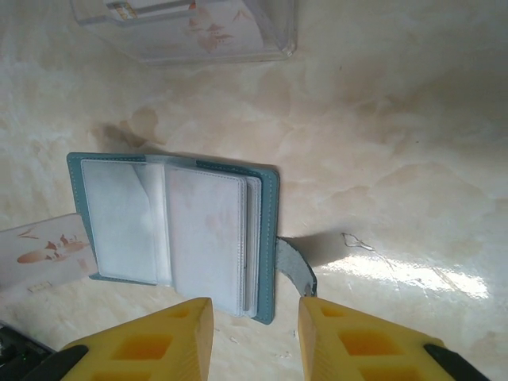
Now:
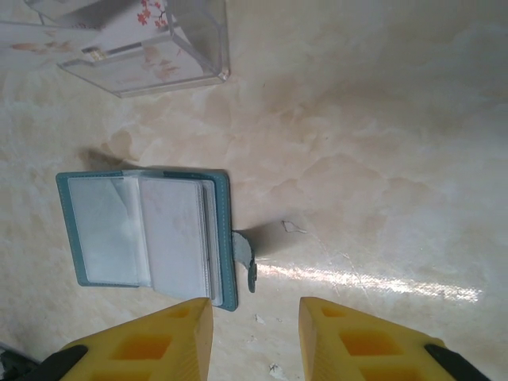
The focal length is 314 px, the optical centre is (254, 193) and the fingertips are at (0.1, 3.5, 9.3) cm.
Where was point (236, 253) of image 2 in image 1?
[278, 263]
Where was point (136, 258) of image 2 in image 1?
[156, 255]
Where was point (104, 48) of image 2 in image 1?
[137, 3]
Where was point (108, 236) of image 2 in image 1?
[125, 228]
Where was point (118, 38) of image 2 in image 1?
out of view
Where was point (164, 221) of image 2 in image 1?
[195, 218]
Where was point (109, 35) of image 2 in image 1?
out of view
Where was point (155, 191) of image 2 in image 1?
[186, 184]
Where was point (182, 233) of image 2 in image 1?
[217, 235]
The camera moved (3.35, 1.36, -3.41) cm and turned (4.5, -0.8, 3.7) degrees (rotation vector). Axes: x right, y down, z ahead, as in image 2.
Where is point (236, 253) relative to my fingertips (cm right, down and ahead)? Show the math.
Match in image 1: (278, 263)
Lens distortion: small
With the camera's turn undone = (278, 263) rotated by (-4.5, 0.8, -3.7) degrees = (288, 288)
Disparity in x = 288 - 236 = 52 px
Pixels from centre = 288 - 254 = 34 px
Depth = (focal length * move right - pixels from centre * move ahead) / disparity = (314 * 3.35 - 34 * (-3.41)) / 52 = (1051.9 - (-115.94)) / 52 = 1167.84 / 52 = 22.5 cm
Right of the camera = (x - centre x) * depth / focal length = (236 - 254) * 22.5 / 314 = -1.3 cm
Down from the camera = (y - centre y) * depth / focal length = (253 - 193) * 22.5 / 314 = 4.3 cm
Offset = (right, down, depth) - fingertips = (-1.3, 4.3, 22.5) - (0.1, 3.5, 9.3) = (-1.4, 0.8, 13.2) cm
If I closed now, would that point be between the fingertips? no
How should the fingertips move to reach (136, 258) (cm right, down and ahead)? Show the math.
Match in image 1: (156, 255)
Lens distortion: small
With the camera's turn undone = (156, 255) rotated by (-4.5, 0.8, -3.7) degrees = (164, 287)
Disparity in y = 287 - 258 = 29 px
Pixels from centre = 287 - 193 = 94 px
Depth = (focal length * move down - pixels from centre * move ahead) / disparity = (314 * 1.36 - 94 * (-3.41)) / 29 = (427.04 - (-320.54)) / 29 = 747.58 / 29 = 25.8 cm
Right of the camera = (x - centre x) * depth / focal length = (136 - 254) * 25.8 / 314 = -9.7 cm
Down from the camera = (y - centre y) * depth / focal length = (258 - 193) * 25.8 / 314 = 5.3 cm
Offset = (right, down, depth) - fingertips = (-9.7, 5.3, 25.8) - (0.1, 3.5, 9.3) = (-9.8, 1.8, 16.5) cm
If I closed now, would that point be between the fingertips? no
